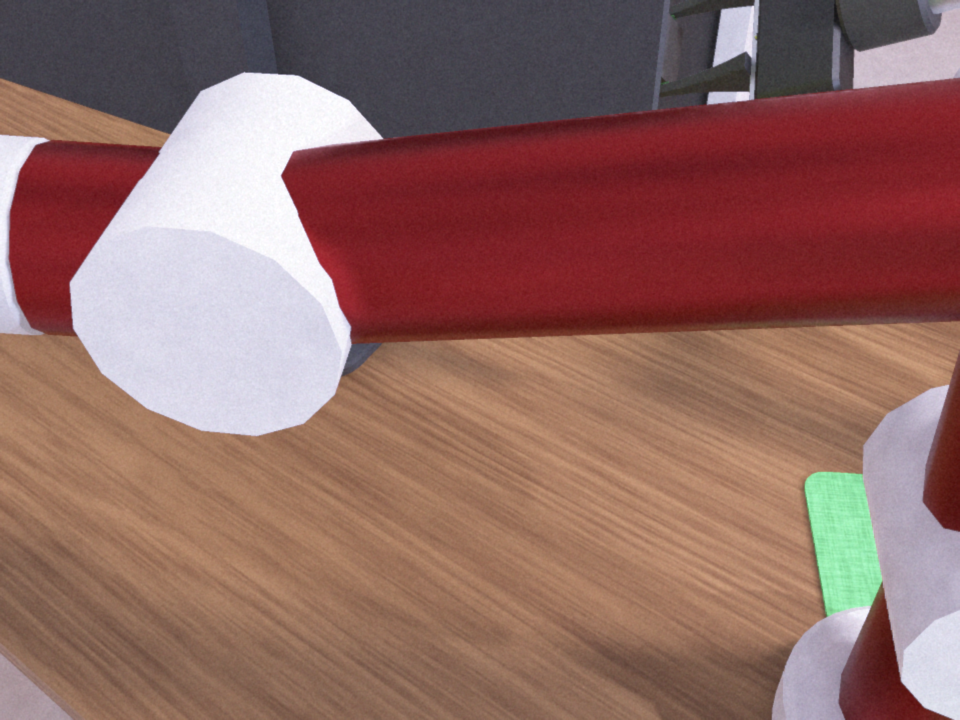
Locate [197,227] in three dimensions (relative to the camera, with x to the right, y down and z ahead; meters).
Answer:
(-0.082, -0.039, 0.295)

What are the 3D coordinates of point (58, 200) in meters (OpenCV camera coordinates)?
(-0.135, -0.051, 0.325)

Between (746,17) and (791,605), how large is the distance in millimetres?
1523

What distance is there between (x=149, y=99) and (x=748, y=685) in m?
0.549

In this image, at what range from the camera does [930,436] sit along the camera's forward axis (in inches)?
14.93

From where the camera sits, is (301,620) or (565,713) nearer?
(565,713)

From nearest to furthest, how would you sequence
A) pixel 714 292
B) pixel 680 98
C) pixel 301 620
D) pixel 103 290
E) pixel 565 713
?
pixel 714 292 → pixel 103 290 → pixel 565 713 → pixel 301 620 → pixel 680 98

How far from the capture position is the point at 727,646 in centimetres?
52.6

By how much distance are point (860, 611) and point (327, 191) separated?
1.132ft

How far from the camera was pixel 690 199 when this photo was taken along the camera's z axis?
0.278m

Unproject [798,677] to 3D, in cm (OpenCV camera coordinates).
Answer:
(14.8, 14.8, 47.2)

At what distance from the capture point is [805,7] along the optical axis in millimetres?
656

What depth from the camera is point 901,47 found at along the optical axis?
3.004 metres

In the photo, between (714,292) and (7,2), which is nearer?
(714,292)

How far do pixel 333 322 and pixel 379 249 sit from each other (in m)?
0.028

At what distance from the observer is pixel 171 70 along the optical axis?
68.7 cm

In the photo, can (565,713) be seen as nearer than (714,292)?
No

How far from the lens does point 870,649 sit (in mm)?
424

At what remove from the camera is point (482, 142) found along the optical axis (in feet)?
1.011

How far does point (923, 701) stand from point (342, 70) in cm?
45.3

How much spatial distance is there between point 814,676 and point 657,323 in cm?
25.5

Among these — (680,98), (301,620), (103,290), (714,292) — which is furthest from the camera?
(680,98)

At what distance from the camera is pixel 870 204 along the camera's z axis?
26.3 centimetres
